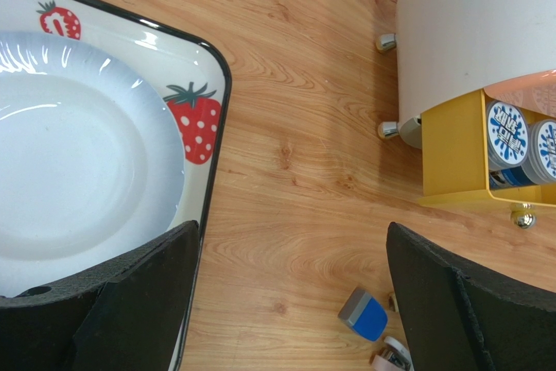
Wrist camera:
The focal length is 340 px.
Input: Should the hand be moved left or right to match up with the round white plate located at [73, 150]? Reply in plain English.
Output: To reach the round white plate located at [73, 150], the hand has to go left.
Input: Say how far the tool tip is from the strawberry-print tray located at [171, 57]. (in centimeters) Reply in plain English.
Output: The gap between the jaw tips and the strawberry-print tray located at [171, 57] is about 27.5 cm.
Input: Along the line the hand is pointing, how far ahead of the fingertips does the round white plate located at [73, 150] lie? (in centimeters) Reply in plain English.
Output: For the fingertips to be even with the round white plate located at [73, 150], the arm must advance 12.7 cm.
